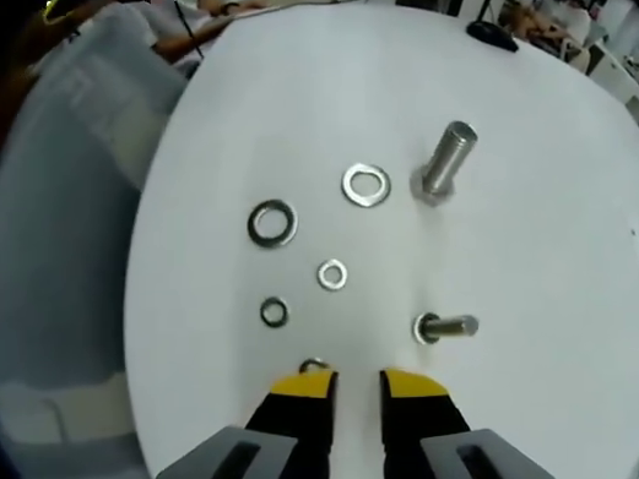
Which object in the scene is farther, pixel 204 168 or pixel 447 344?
pixel 204 168

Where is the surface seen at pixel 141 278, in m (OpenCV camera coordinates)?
(-0.143, 0.028, 0.171)

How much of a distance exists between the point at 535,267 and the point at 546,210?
0.06 metres

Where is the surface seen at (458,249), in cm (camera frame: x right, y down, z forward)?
(9.6, 0.6, 16.2)

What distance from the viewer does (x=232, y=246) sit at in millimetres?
173

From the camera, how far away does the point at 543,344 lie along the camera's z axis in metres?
0.13

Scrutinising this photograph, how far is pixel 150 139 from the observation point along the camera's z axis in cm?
23.1

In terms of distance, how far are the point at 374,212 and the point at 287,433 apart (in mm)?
145

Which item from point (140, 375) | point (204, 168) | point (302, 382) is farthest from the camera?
point (204, 168)

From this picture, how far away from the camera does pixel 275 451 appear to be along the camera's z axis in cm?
5.1

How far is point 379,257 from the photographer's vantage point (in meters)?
0.16

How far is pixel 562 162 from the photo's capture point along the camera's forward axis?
0.19 m

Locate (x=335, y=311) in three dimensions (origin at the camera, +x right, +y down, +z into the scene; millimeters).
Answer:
(9, 44, 154)

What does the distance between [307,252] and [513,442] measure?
0.21 meters

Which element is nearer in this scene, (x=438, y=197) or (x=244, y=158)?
(x=438, y=197)

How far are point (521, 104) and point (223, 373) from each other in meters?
0.41

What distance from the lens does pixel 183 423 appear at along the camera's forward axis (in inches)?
5.18

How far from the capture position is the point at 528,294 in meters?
0.15

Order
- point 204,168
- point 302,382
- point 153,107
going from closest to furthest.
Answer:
point 302,382 < point 204,168 < point 153,107

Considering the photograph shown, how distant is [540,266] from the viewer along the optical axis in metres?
0.15

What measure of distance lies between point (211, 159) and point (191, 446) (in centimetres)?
22.6

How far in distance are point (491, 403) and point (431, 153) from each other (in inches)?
7.80

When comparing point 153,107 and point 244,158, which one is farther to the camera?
point 153,107
